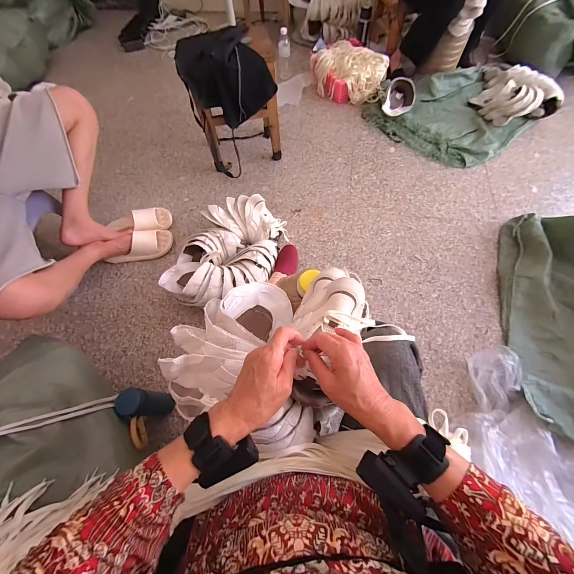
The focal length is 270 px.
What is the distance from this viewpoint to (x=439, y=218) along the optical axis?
1098 millimetres

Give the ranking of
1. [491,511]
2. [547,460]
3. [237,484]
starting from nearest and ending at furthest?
[491,511] < [237,484] < [547,460]

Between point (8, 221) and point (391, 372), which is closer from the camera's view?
point (391, 372)

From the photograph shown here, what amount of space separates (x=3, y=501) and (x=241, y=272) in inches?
26.38

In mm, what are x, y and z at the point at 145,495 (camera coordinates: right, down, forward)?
(-133, 197, 251)

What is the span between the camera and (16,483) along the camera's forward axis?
444mm

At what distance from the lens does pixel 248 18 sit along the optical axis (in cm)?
157.1

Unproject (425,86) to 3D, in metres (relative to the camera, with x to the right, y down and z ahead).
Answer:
(0.713, -1.031, 1.365)

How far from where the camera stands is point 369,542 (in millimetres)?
283

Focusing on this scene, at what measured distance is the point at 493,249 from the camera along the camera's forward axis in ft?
3.388

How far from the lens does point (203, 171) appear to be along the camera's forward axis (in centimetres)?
123.1

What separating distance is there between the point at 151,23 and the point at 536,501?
114.54 inches

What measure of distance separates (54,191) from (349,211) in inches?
46.20

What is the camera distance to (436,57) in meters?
1.323

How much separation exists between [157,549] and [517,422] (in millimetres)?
885

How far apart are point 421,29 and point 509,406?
1700mm

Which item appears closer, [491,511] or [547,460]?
[491,511]

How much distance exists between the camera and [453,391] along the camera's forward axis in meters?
0.822

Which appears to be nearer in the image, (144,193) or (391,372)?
(391,372)

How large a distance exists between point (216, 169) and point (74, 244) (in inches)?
25.37

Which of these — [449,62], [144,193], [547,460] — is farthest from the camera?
[449,62]

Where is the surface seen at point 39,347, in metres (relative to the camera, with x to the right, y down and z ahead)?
(-0.592, 0.146, 0.635)

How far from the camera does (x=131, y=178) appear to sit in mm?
1230
